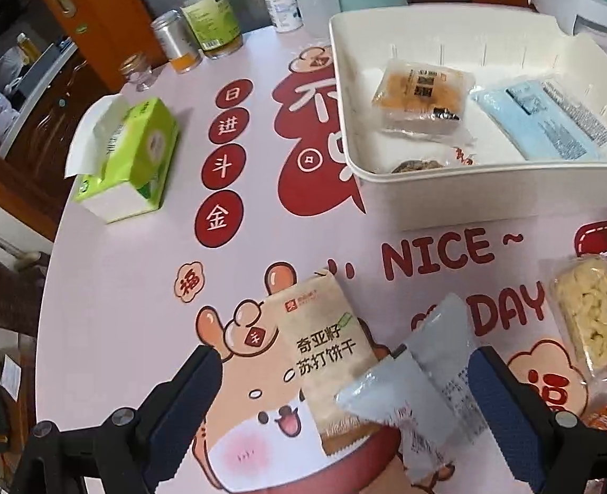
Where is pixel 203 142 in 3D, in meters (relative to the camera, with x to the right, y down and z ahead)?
(-0.125, -0.129, 0.376)

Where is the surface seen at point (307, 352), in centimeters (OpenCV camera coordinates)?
(0.2, 7.6, 22.6)

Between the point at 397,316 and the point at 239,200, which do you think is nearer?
the point at 397,316

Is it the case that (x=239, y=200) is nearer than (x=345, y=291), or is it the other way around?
(x=345, y=291)

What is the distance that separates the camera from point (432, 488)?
0.17m

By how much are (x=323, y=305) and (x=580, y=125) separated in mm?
310

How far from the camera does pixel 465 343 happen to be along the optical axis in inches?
6.14

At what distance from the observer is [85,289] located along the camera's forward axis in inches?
13.07

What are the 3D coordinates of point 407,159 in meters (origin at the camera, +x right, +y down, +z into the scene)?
(0.095, -0.082, 0.285)

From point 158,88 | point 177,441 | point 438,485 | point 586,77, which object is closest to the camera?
point 177,441

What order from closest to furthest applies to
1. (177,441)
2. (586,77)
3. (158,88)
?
(177,441)
(586,77)
(158,88)

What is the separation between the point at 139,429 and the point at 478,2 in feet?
2.43

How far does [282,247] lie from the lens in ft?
0.93

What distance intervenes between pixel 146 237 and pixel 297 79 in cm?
26.9

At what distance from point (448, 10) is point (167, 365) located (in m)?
0.47

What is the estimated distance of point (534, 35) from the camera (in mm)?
265

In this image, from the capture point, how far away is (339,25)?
0.30 m

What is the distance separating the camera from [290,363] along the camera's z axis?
23.8cm

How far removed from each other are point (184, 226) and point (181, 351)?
0.13 metres

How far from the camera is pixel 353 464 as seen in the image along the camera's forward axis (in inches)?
7.65

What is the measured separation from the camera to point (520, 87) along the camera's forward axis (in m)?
0.26

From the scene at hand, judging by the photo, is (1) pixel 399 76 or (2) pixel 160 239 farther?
(2) pixel 160 239

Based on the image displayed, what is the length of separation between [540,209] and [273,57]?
1.343 feet
